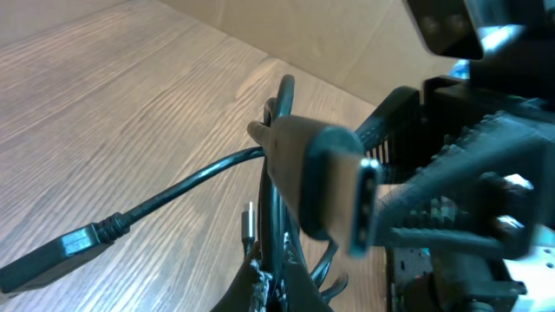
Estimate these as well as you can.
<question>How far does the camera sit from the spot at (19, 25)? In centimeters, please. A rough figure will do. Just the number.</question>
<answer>52</answer>
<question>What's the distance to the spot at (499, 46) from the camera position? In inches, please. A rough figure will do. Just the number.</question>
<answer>5</answer>
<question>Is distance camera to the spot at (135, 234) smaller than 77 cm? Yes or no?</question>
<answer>Yes</answer>
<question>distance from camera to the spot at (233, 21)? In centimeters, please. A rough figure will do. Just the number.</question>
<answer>76</answer>
